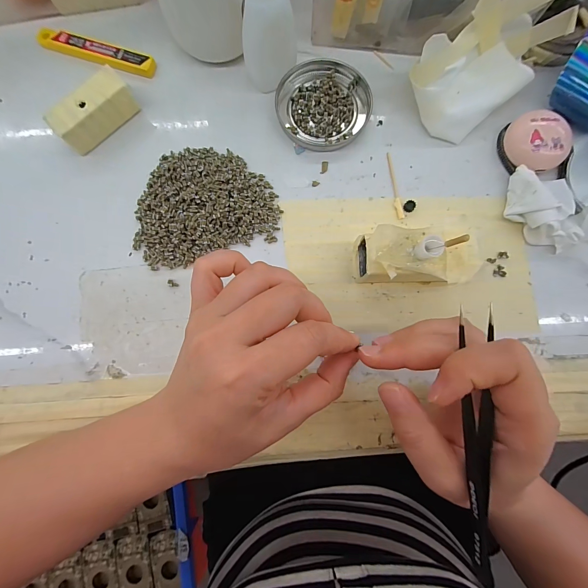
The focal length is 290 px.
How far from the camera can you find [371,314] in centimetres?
23.0

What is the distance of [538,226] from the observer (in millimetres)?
225

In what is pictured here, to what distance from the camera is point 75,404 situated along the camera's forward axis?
216 mm

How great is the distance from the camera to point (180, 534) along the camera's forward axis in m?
0.411

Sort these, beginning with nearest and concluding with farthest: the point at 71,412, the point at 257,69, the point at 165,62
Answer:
1. the point at 71,412
2. the point at 257,69
3. the point at 165,62

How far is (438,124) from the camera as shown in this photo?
0.243 meters

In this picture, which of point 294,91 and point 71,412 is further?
point 294,91

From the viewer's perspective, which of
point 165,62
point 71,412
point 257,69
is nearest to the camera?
point 71,412

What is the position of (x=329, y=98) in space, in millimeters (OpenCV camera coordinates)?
(31, -168, 252)

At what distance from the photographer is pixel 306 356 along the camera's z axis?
0.134 meters

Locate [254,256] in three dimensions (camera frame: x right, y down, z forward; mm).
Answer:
(-32, -30, 236)

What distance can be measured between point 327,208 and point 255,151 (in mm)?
79

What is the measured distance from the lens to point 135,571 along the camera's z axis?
1.464 ft

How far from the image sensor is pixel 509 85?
9.42 inches

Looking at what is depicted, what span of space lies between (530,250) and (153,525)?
23.86 inches

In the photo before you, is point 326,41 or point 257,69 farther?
point 326,41

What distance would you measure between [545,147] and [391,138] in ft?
0.378

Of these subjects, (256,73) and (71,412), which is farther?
(256,73)

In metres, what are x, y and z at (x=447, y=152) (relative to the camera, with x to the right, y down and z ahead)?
(0.130, -0.120, 0.249)

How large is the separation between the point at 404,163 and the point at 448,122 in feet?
0.153

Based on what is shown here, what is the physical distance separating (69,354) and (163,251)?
0.106 metres

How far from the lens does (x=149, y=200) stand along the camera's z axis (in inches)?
9.23

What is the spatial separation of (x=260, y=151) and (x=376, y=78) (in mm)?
122
